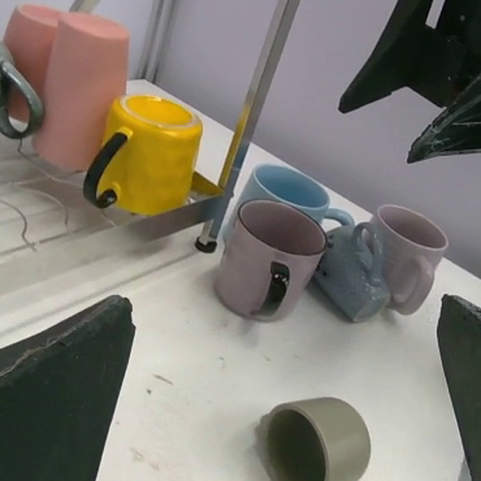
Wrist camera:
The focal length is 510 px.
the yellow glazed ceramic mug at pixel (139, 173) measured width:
8 cm
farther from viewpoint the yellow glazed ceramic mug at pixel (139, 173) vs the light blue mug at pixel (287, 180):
The light blue mug
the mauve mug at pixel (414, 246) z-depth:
55 cm
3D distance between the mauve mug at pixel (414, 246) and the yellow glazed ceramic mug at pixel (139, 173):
29 cm
